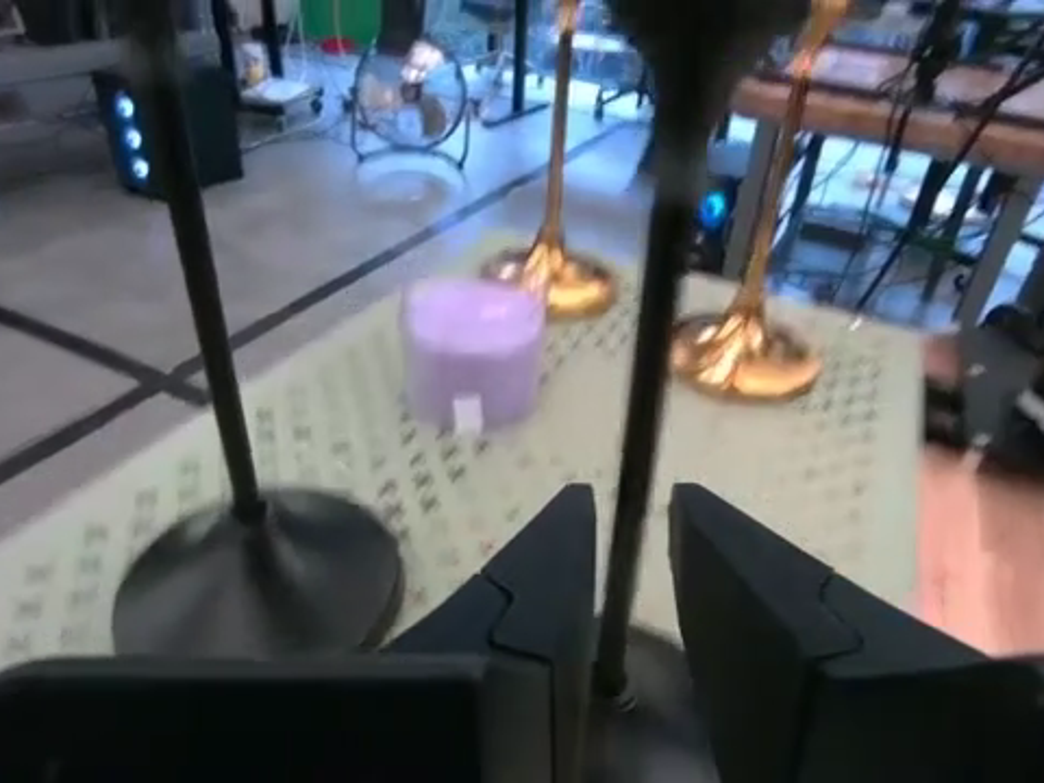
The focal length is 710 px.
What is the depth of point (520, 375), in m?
0.25
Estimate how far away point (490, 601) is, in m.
0.07
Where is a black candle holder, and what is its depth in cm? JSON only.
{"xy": [266, 579], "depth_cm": 16.8}
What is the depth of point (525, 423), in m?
0.26
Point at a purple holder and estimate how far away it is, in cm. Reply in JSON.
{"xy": [473, 318], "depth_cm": 24.3}
